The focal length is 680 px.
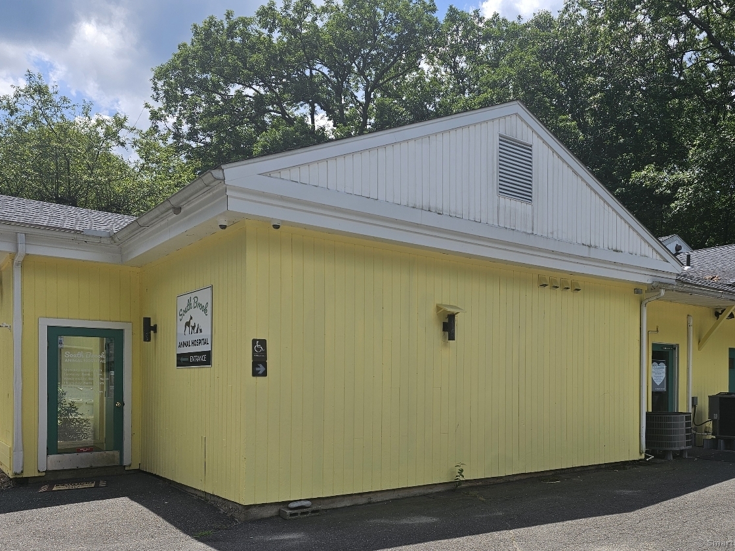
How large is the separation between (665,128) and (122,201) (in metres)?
21.8

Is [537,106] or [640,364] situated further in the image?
[537,106]

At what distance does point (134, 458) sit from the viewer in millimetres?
9178

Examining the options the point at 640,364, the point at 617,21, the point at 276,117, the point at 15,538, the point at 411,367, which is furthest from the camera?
the point at 276,117

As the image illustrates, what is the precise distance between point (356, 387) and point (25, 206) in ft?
19.5

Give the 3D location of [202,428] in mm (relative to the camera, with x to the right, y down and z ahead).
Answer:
(-1809, 1675, 7468)

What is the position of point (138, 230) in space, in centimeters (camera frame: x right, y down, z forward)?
(-273, -54, 816)

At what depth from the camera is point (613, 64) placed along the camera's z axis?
28480 mm

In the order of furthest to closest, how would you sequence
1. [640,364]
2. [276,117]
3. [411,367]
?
[276,117] > [640,364] > [411,367]

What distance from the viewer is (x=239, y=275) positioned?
6801mm

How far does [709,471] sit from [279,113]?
2806 centimetres

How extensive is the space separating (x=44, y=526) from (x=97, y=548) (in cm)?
104

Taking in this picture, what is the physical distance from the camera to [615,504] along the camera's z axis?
7494 mm

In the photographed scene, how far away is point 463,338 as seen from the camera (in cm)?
845

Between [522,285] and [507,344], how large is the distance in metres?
0.88

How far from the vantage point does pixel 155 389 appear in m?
8.87

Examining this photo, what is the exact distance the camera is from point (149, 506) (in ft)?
23.5

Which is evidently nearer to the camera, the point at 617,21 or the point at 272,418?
the point at 272,418

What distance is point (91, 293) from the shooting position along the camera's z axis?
9116 millimetres

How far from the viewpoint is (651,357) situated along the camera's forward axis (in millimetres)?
12147

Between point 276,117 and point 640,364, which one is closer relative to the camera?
point 640,364

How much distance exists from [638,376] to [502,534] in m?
5.72

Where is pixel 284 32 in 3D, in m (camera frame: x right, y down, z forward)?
(-4.15, -12.18, 33.98)
